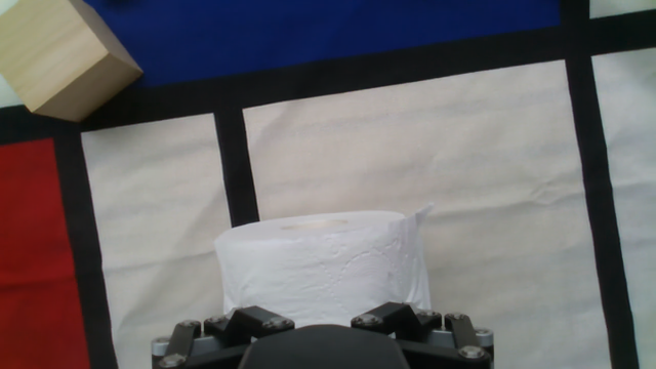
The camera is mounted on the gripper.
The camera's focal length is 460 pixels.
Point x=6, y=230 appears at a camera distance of 33.7 cm.
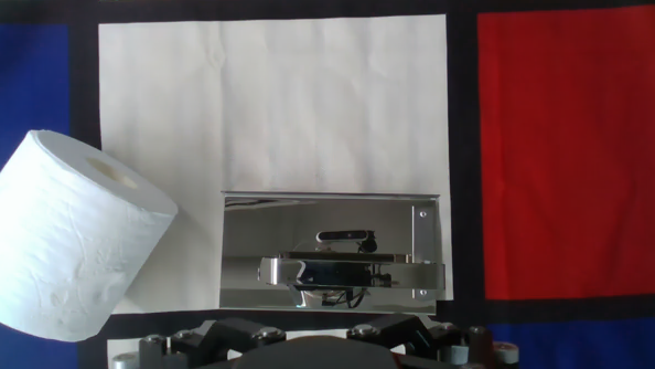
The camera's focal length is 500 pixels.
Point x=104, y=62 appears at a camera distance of 42.0 cm.
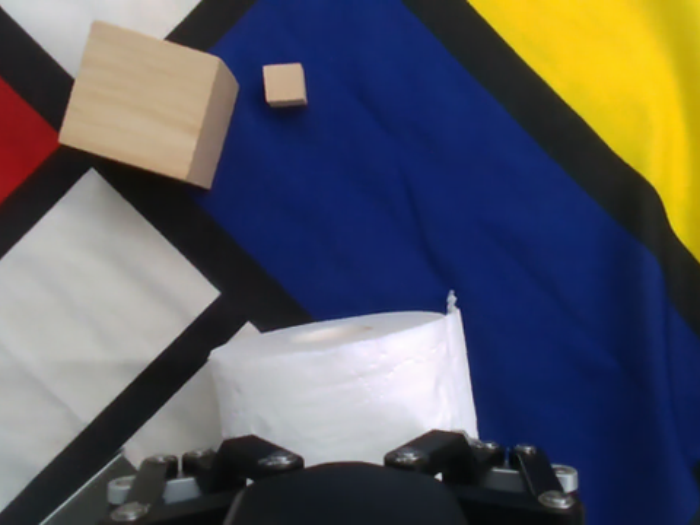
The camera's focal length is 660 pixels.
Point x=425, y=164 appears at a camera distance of 36.5 cm.
